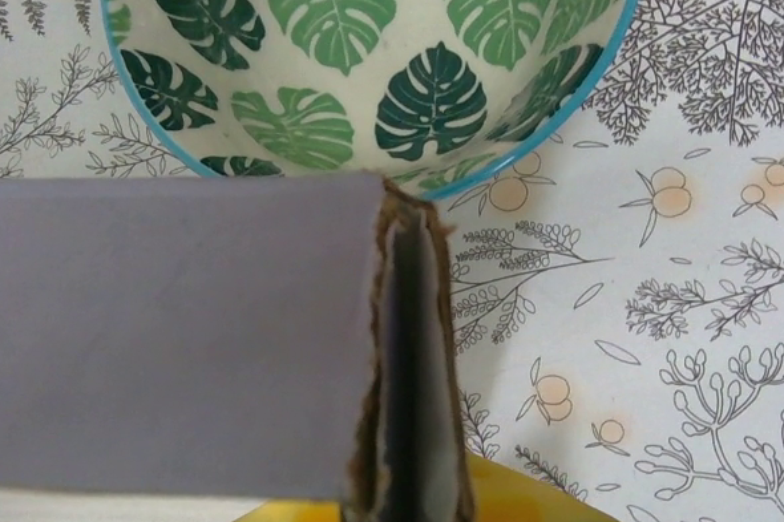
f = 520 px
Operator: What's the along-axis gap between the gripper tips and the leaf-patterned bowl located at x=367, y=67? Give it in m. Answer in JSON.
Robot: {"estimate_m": 0.100}
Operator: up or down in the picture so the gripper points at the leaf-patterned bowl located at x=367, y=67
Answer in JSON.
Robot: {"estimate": "up"}
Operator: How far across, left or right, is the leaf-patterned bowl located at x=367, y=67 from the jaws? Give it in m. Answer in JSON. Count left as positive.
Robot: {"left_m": 0.014}
